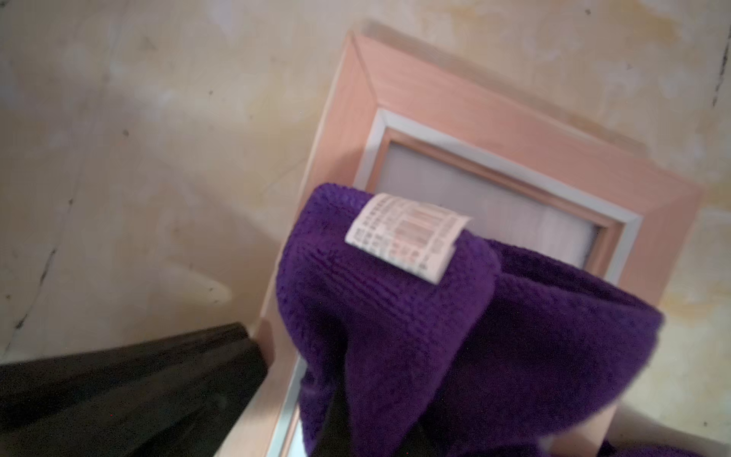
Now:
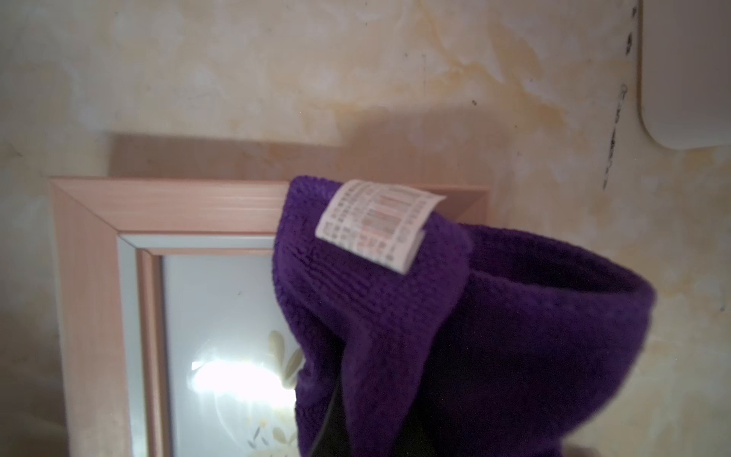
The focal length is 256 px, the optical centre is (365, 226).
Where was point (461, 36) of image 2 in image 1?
out of view
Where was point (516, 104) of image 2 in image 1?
[639, 19]
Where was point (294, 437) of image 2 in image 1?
hidden
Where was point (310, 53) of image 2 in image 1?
out of view
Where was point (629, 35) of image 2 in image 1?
out of view
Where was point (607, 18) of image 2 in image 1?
out of view
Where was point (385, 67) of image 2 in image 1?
out of view
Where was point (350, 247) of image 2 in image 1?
moved
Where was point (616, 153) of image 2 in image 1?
out of view
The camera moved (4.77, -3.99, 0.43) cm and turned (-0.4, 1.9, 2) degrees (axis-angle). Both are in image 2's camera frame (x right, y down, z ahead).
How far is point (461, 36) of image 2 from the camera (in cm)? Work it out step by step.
Same point in image 1: out of view, so can't triangulate
Depth by eye ≈ 10.6 cm
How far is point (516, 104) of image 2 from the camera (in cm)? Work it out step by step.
Same point in image 1: (639, 19)
Lens distortion: small, but non-square pixels can throw off triangulation
Depth by eye ≈ 11.1 cm
